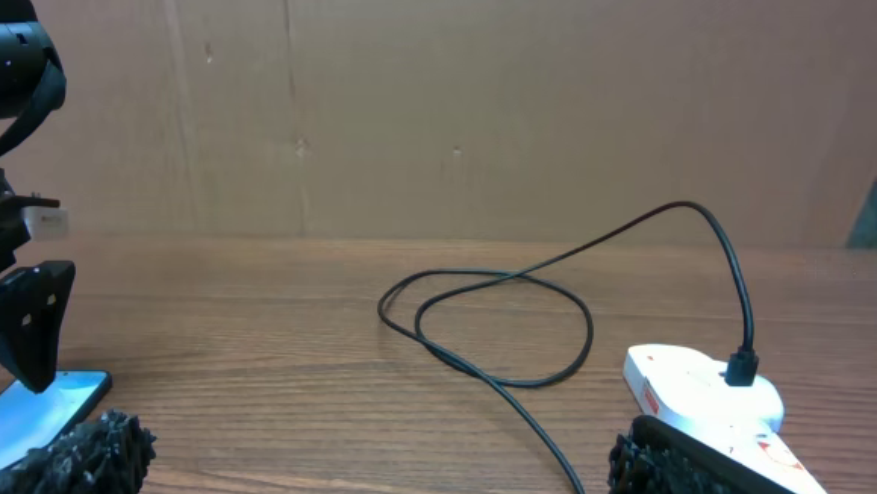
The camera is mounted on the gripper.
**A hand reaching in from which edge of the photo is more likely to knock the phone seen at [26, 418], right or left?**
left

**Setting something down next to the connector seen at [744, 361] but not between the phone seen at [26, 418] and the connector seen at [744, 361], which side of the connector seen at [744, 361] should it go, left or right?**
right

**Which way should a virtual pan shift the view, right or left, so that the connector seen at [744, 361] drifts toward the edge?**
left

